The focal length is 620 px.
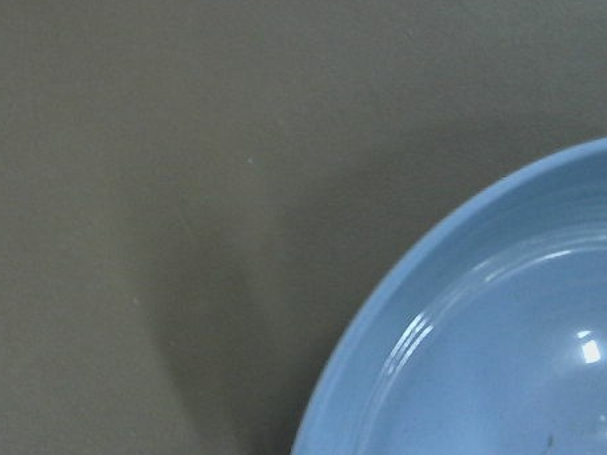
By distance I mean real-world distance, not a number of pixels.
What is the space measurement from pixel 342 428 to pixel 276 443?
0.056 ft

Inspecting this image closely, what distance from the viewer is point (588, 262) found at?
0.553 ft

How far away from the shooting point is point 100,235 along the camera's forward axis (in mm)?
145

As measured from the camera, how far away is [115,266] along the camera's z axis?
0.146 meters

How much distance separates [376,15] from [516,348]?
0.307ft

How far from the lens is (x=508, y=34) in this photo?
169 mm

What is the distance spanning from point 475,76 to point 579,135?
0.035 m

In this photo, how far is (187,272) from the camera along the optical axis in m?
0.151

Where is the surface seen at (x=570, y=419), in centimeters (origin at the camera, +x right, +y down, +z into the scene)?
(7.1, 5.1, 17.0)

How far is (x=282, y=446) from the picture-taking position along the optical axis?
0.159m

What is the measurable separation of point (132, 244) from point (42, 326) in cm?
2.8

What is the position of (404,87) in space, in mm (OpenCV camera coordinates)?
(26, -36, 163)

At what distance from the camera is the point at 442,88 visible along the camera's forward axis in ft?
0.542

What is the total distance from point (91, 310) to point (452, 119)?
10.4cm

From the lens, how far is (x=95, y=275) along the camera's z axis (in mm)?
145

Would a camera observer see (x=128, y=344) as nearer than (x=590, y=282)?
Yes

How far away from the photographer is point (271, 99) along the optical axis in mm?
154

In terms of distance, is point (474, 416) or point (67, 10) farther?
point (474, 416)

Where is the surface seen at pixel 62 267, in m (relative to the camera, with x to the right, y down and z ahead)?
(-0.057, 0.009, 0.143)

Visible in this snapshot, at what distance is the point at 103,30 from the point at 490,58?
100mm

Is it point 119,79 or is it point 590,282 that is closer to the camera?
point 119,79
